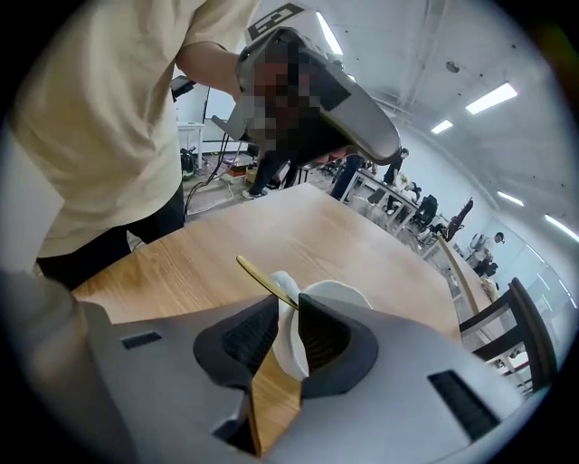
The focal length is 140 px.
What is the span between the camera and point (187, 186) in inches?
60.28

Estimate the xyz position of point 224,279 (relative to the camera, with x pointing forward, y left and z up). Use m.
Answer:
(0.187, 0.098, -0.076)

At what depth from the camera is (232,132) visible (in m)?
0.114

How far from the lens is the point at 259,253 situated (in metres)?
0.243

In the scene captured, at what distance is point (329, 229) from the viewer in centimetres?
36.8

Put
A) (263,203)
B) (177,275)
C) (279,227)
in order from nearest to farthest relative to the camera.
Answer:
(177,275) < (279,227) < (263,203)

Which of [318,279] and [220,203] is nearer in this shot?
[318,279]

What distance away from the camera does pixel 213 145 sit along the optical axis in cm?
241.2

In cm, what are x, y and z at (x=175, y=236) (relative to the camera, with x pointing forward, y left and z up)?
(20.6, 20.7, -1.3)

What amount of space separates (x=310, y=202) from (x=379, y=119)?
396 millimetres

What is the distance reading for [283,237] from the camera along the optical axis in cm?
29.3

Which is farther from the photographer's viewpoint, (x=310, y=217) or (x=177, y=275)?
(x=310, y=217)

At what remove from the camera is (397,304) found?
23.9 centimetres

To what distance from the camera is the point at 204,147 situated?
2298mm

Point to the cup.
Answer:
[339,292]

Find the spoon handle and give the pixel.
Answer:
(259, 273)

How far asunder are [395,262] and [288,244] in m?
0.345

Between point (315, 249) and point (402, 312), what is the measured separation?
0.829ft

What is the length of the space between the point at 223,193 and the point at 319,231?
1.655 metres
